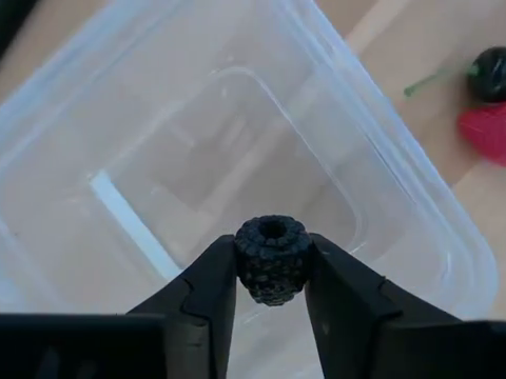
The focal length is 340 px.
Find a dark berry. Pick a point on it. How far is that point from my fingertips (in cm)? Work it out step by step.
Where the fingertips would meet: pixel (269, 252), depth ≈ 11.0 cm
Dark berry: pixel (271, 259), depth ≈ 9.1 cm
Ahead = object depth - fingertip depth = 9.1 - 11.0 = -1.9 cm
Right of the fingertips ≈ -0.1 cm
Down from the fingertips ≈ -0.1 cm
Total distance = √(ahead² + right² + down²) = √((-1.9)² + (-0.1)² + (-0.1)²) = 1.9 cm
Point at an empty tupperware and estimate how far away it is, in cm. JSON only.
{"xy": [56, 158], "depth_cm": 20.4}
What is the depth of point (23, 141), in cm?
20.5
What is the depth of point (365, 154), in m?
0.182
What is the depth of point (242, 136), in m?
0.189
